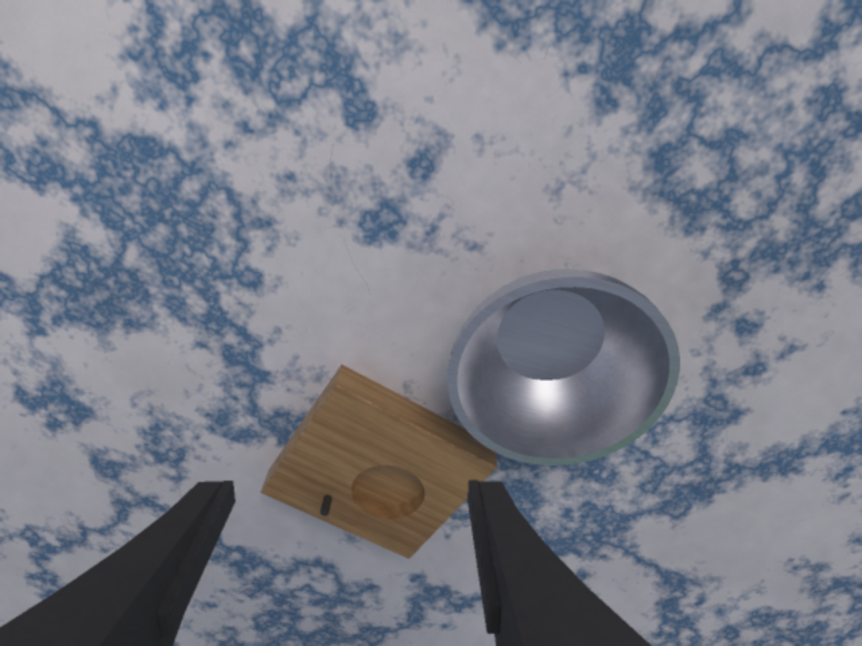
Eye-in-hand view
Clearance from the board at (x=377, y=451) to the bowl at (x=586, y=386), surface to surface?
30 mm
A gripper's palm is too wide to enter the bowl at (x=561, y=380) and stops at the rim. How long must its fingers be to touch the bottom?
36 mm
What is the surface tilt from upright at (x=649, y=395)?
13°
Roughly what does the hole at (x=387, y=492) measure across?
42 mm
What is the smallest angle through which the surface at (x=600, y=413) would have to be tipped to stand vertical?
29°
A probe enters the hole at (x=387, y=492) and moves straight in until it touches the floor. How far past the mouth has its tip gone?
11 mm
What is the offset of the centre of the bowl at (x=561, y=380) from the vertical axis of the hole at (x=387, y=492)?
129 mm
